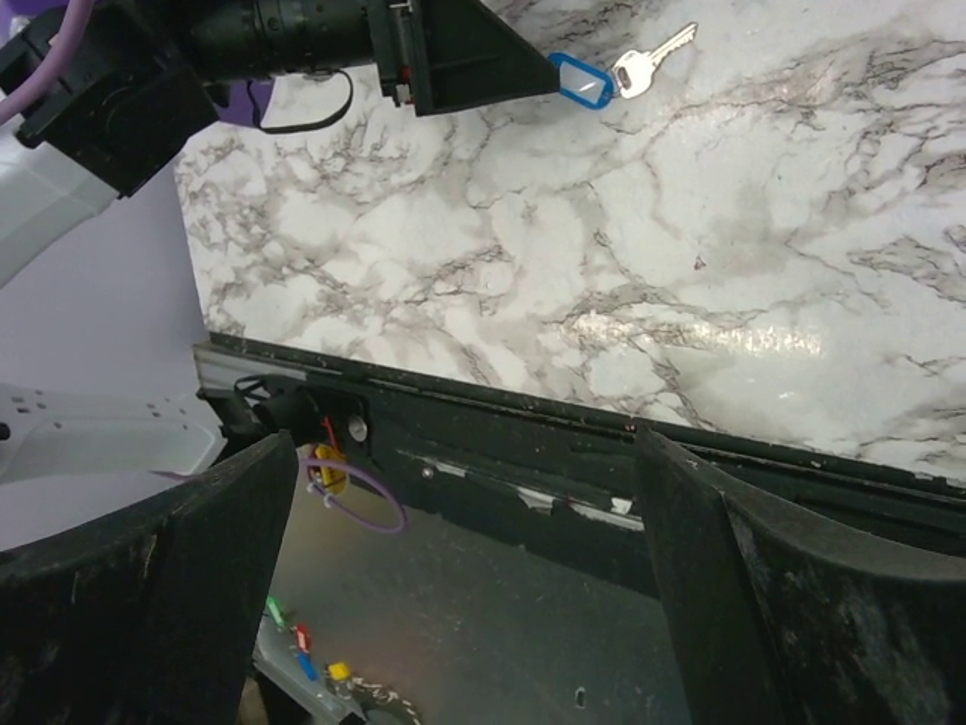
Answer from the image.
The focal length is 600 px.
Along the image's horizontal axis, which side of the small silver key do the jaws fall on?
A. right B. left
B
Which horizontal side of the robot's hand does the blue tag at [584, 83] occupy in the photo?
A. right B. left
A
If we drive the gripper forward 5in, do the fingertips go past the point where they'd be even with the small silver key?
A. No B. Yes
A
